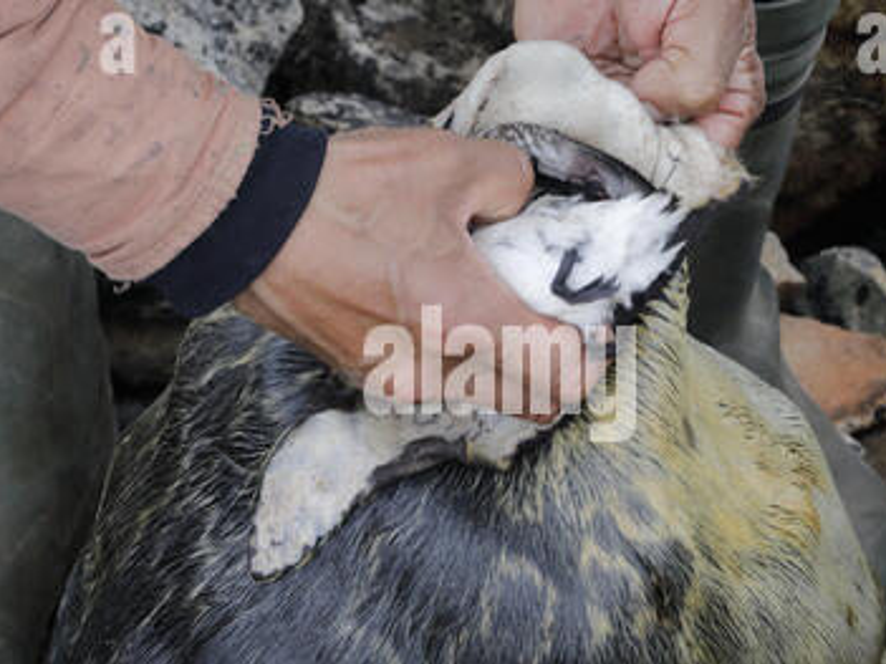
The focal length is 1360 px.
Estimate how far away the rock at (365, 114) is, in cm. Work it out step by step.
Opposite edges: (294, 117), (427, 117)
True size ≈ 18.7 cm
Size in pixels = 427 − 294 = 133 px
Distance = focal length × true size / size in pixels = 1360 × 18.7 / 133 = 191.2 cm
